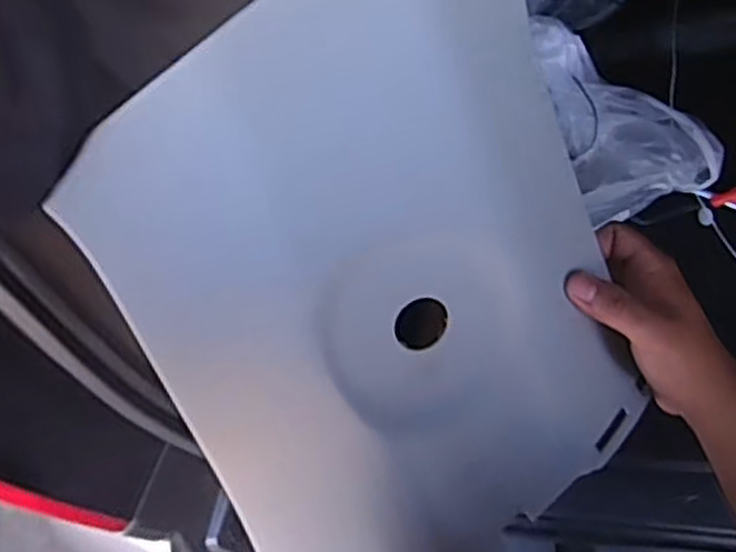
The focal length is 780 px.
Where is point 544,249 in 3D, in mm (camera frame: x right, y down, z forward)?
(100, -14, 430)

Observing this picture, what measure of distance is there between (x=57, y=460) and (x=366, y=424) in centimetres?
61.4

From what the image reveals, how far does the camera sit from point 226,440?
44.3 cm

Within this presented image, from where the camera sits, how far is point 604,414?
0.478 metres

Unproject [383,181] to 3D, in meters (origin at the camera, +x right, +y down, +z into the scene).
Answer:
(0.009, -0.046, 0.381)

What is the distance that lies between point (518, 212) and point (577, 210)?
0.057 m

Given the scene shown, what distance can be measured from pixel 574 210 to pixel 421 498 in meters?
0.180

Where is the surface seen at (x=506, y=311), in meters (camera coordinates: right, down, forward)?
(0.077, 0.020, 0.426)

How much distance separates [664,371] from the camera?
0.442m

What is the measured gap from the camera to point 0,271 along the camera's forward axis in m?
0.496

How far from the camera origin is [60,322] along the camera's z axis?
1.740ft

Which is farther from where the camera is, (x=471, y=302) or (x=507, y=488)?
(x=507, y=488)

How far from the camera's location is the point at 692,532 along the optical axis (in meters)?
0.866

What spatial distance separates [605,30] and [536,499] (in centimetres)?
91.6

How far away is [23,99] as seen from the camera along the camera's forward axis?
31.2 centimetres

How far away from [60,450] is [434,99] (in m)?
0.720

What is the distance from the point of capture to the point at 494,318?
427 mm

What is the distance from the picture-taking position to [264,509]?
459 mm

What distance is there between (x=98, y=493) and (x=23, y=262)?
52.5cm
